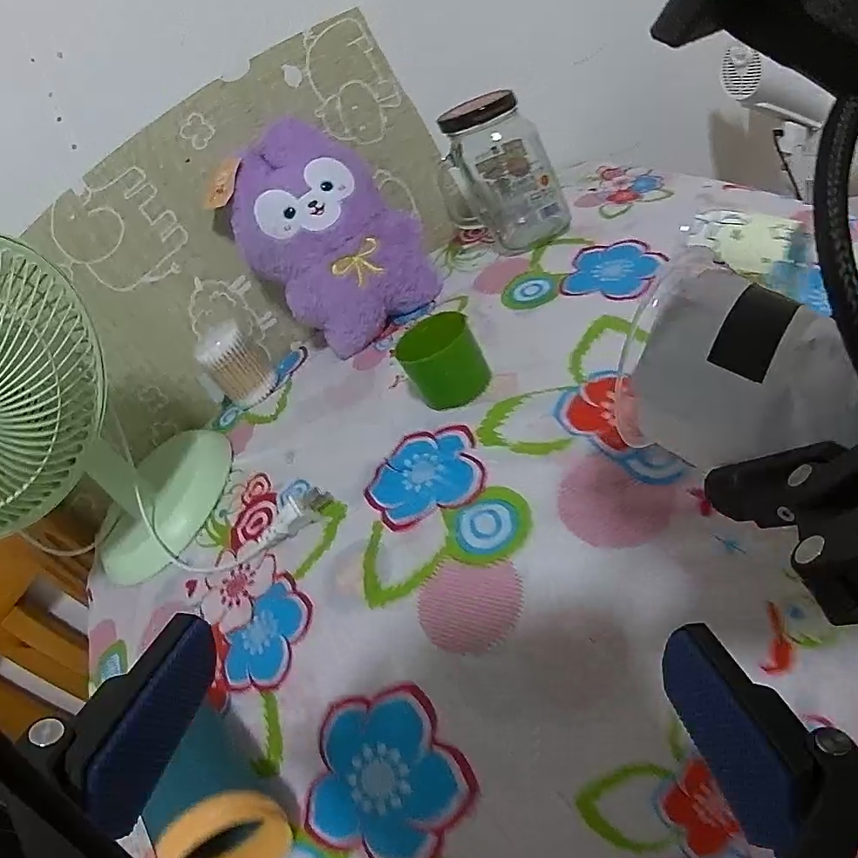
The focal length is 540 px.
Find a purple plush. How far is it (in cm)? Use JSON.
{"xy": [312, 221], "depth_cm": 40.6}
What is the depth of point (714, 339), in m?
0.132
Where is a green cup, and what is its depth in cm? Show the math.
Position in the image: (439, 355)
Endpoints: (409, 379), (477, 345)
Apparent size = √((477 − 409)² + (379 − 345)²) = 76 px
True size ≈ 4.8 cm
Depth = focal length × true size / apparent size = 540 × 4.8 / 76 = 34.1 cm
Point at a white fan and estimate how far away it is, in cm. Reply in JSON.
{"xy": [753, 79], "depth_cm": 45.2}
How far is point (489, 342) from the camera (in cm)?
38.3
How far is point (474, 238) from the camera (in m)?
0.523
